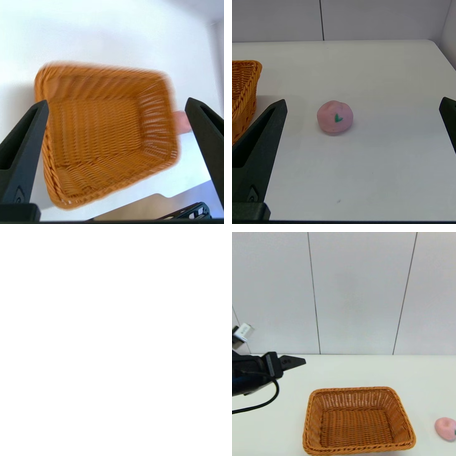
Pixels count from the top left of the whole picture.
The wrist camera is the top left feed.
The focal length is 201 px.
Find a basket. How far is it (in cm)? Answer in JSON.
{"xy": [105, 130], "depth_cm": 42.1}
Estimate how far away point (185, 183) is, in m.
0.586
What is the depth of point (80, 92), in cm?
37.5
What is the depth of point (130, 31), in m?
0.543
